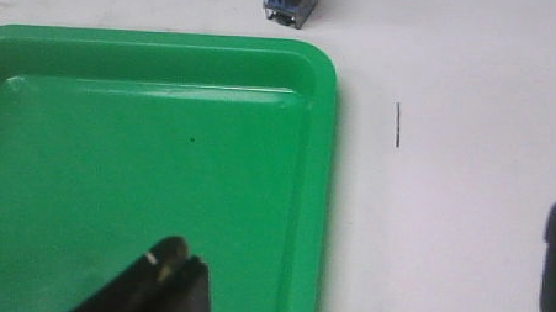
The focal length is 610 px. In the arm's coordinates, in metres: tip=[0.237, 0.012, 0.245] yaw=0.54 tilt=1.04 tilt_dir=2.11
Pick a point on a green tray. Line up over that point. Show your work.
Green tray: at (114, 142)
Spot straight below the gripper: below the picture
Gap right in the picture ≈ -0.167 m
Gap up in the picture ≈ 0.188 m
Picture right, in the arm's axes = (cos(yaw), sin(yaw)) = (cos(0.54), sin(0.54)) = (0.858, 0.514)
Picture up, in the arm's axes = (-sin(yaw), cos(yaw)) = (-0.514, 0.858)
Move = gap right * picture right + gap up * picture up = -0.167 * (0.858, 0.514) + 0.188 * (-0.514, 0.858) = (-0.240, 0.075) m
Target = tip + move = (0.237, 0.012) + (-0.240, 0.075) = (-0.003, 0.087) m
Length of the move = sqrt((-0.240)^2 + 0.075^2) = 0.251 m
Lined up before the move (within 0.02 m)? 0.251 >= 0.02, so no
